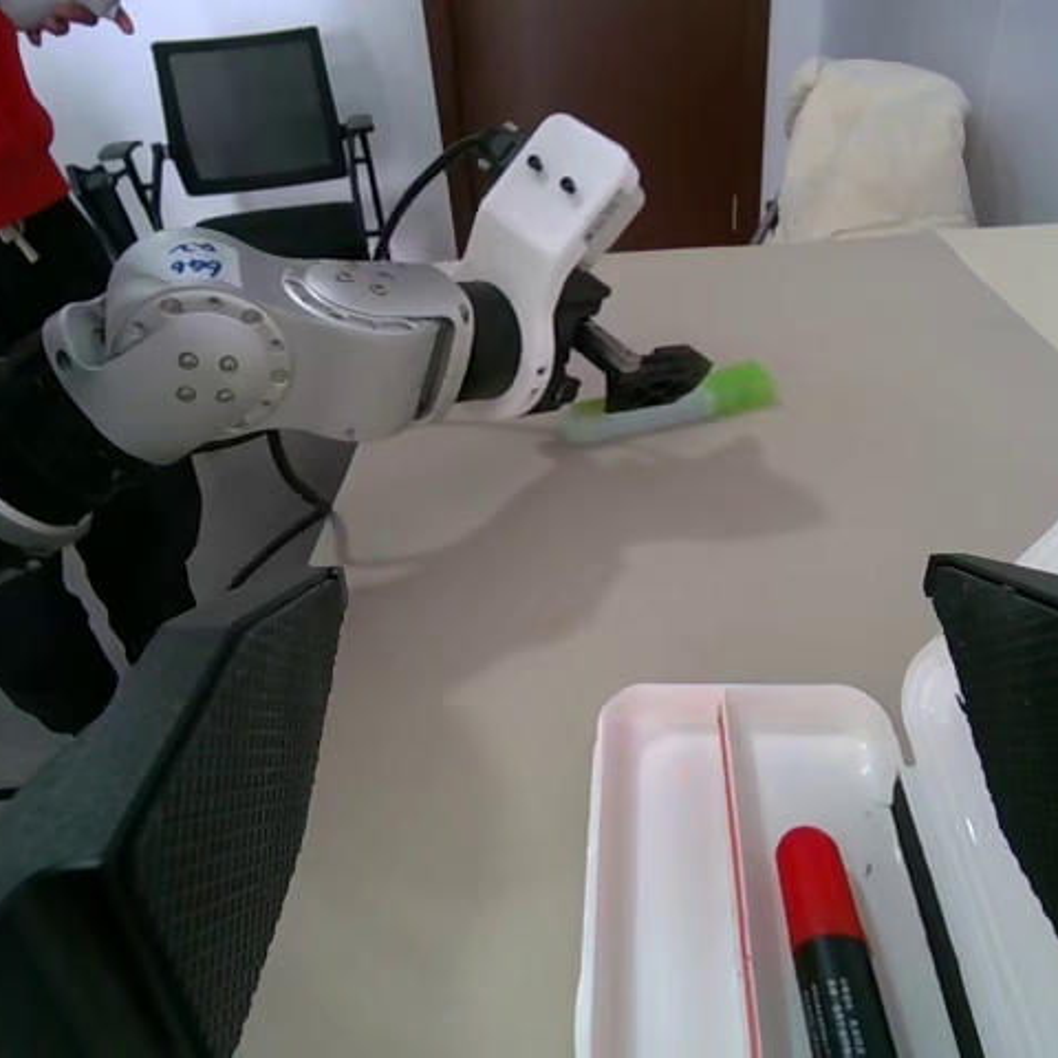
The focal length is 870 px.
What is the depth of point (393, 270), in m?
0.299
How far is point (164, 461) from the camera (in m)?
0.282
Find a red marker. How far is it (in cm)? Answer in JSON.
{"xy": [840, 997], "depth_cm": 18.8}
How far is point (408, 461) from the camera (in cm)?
41.7
